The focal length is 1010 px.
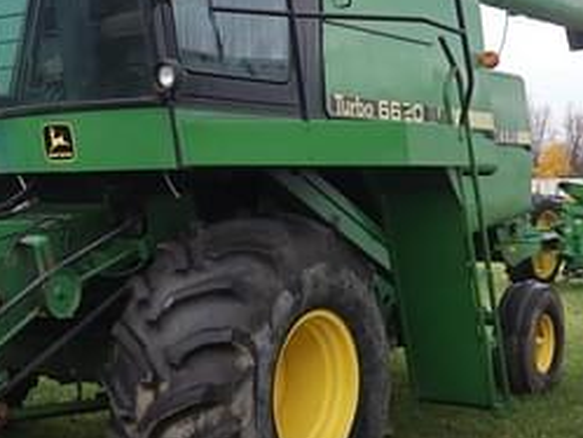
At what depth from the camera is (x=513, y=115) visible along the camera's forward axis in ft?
24.3

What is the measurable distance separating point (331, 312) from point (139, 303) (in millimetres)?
903

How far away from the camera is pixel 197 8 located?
4057 mm

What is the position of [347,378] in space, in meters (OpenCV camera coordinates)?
(0.23, 0.68, 4.50)

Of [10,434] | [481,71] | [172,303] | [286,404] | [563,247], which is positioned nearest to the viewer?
[172,303]

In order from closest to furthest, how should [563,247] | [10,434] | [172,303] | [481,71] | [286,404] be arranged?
[172,303]
[286,404]
[10,434]
[481,71]
[563,247]

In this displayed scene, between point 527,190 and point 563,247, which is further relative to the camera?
point 563,247

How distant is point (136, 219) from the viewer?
4.52 m

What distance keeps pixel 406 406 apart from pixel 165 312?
10.1 ft

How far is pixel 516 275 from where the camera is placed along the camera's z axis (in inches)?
350

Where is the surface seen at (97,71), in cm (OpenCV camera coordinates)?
(-78, -59, 396)

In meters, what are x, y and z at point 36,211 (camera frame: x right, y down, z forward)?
(-1.17, -0.03, 4.55)

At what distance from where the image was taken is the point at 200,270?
12.8 feet

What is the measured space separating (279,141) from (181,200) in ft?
2.31

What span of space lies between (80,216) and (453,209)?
6.64 ft

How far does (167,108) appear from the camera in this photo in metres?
3.81

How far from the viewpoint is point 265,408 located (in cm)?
383

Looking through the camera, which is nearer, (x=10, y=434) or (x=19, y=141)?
(x=19, y=141)

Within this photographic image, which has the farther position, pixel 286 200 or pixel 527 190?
pixel 527 190

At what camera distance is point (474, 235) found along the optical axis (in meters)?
5.81

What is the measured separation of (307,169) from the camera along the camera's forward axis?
4733 mm

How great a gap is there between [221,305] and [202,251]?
271 mm

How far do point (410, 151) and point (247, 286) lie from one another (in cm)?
114
